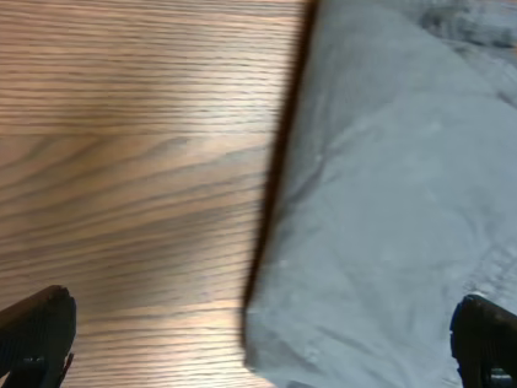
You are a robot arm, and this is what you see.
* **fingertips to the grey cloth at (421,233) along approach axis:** 16 centimetres.
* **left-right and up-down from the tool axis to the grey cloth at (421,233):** Right by 11 centimetres, down by 9 centimetres.
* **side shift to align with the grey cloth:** Right by 11 centimetres.
